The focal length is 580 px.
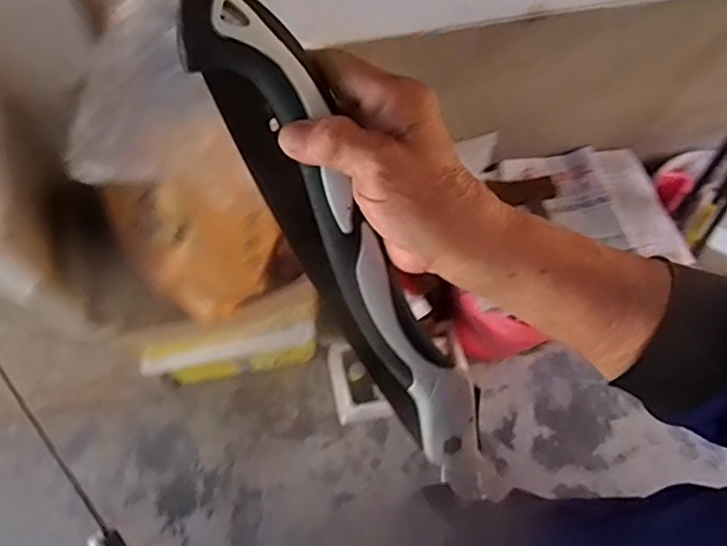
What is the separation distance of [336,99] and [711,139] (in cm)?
118.2

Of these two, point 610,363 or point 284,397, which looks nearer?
point 610,363

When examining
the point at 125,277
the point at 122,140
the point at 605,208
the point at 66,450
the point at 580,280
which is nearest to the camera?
the point at 580,280

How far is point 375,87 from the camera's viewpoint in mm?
296

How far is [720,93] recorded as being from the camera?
1135 millimetres

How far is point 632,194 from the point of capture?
3.810ft

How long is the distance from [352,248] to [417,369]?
90 mm

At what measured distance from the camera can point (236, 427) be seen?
4.499 feet

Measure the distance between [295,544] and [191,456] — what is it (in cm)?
31.5

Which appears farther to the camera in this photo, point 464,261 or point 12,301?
point 12,301

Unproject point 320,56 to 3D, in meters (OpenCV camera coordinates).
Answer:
(-0.023, -0.113, 0.304)

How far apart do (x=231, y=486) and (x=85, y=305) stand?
69.3 cm

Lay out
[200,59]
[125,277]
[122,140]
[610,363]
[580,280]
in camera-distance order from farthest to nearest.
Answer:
1. [125,277]
2. [122,140]
3. [610,363]
4. [580,280]
5. [200,59]

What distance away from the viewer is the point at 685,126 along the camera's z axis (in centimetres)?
123.5

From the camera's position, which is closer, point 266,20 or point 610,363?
point 266,20

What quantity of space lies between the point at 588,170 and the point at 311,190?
3.229 ft

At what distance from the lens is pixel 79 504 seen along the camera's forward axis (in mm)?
1318

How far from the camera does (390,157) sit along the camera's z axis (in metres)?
0.278

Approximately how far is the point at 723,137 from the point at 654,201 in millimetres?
206

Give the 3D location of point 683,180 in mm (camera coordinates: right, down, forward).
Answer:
(691, -199, 1305)

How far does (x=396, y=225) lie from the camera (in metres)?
0.291

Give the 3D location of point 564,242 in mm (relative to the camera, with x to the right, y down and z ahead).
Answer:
(106, -16, 315)

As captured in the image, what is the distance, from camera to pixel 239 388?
1.395 meters
